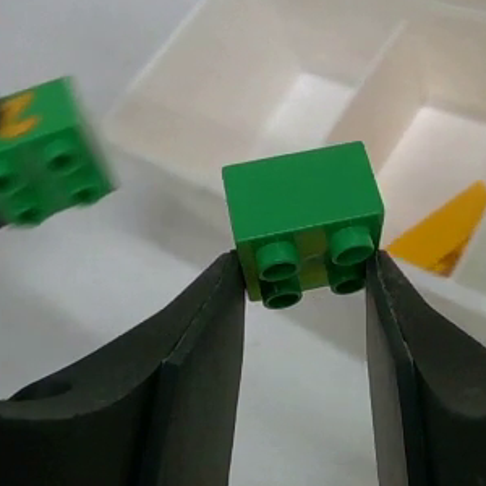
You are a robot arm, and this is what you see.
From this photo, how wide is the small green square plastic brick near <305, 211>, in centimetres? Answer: 3.0
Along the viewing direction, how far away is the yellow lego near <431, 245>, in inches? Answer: 11.4
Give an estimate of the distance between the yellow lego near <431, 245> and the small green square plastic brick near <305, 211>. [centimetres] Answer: 16.8
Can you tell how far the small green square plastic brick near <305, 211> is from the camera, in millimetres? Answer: 130
